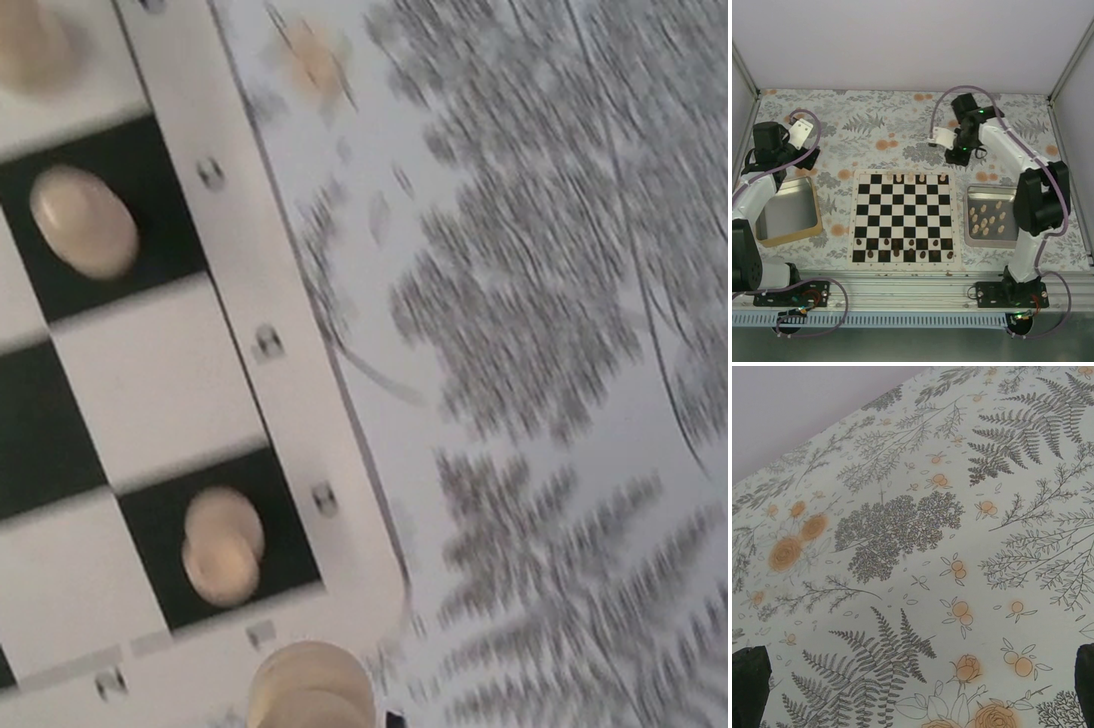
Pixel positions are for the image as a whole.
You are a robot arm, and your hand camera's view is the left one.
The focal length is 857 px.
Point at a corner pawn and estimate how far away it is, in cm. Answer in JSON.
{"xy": [221, 544], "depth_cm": 18.3}
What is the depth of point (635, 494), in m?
0.204
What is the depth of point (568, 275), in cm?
19.3
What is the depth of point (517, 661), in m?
0.209
